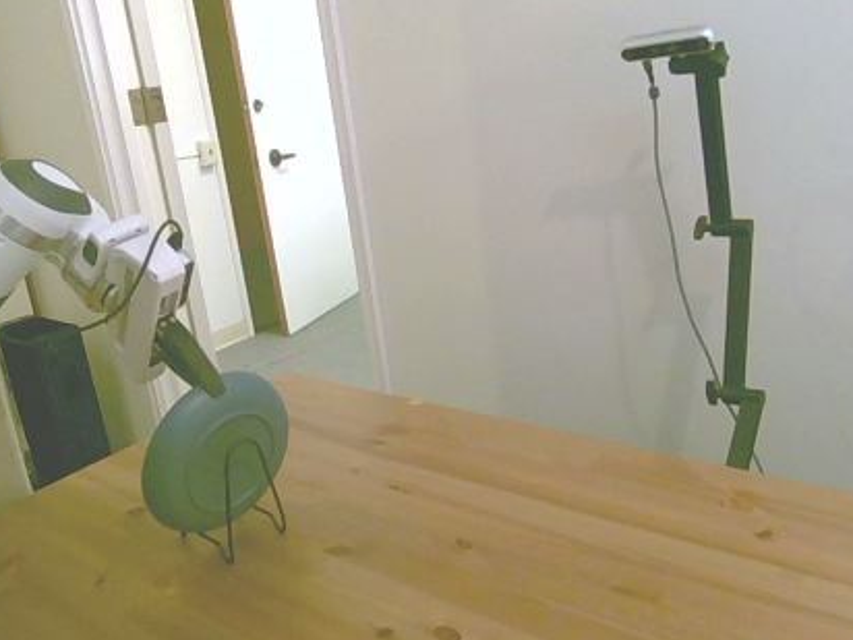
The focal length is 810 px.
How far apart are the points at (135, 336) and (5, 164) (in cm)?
22.5
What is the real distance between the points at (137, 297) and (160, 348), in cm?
6.6
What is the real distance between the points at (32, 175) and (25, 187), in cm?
1.8
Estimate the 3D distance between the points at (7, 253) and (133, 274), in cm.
12.7
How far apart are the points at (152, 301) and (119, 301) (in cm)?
7.5
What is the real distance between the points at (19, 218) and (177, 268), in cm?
16.4
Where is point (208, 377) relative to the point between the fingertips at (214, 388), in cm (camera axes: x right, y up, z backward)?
-0.5, 1.2, 0.5
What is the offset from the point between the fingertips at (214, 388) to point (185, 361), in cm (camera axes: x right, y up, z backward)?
-3.0, 2.9, 0.4
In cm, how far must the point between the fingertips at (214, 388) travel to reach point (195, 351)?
4.5
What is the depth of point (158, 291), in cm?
83.9
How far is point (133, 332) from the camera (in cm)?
90.5
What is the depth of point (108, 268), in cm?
86.2
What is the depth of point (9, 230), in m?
0.824
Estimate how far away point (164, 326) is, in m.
0.872
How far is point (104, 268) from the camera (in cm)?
86.9
